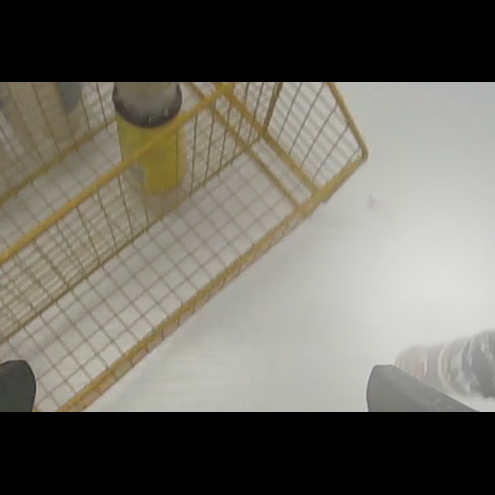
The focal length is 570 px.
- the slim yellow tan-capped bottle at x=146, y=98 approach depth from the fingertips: 17 cm
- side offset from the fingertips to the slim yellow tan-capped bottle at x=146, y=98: 3 cm to the left
